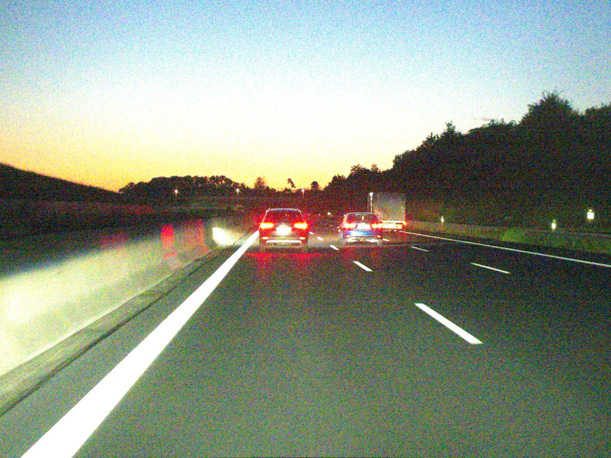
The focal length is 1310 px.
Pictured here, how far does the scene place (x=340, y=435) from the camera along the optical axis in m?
8.98

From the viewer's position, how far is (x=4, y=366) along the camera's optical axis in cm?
1158

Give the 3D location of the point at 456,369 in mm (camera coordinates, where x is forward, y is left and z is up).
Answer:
(12750, -1468, -1357)

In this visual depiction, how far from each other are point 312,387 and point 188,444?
2.91 metres

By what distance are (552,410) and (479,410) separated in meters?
0.56

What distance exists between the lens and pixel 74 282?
16.3 meters

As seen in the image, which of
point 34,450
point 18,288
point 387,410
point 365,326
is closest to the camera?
point 34,450

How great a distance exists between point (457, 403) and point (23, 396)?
141 inches

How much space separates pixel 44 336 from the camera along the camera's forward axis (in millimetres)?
13675

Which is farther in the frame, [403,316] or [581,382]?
[403,316]

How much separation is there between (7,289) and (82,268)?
4.52m

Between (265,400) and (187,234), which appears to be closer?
(265,400)

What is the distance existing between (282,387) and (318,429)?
2173 millimetres

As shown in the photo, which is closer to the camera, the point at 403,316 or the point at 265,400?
the point at 265,400

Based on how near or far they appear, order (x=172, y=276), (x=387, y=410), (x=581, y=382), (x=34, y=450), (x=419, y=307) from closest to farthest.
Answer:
(x=34, y=450) < (x=387, y=410) < (x=581, y=382) < (x=419, y=307) < (x=172, y=276)

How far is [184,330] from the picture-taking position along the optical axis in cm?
1633

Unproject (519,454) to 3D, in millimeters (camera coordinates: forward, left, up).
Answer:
(8351, -1365, -1429)

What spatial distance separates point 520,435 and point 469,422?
21.4 inches

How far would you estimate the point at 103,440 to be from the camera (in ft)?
28.5

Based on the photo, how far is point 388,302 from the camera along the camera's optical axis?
21.6 m

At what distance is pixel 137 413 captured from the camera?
9.83m

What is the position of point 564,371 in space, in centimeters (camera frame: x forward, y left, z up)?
(1263, -250, -137)

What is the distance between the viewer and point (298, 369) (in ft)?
41.8
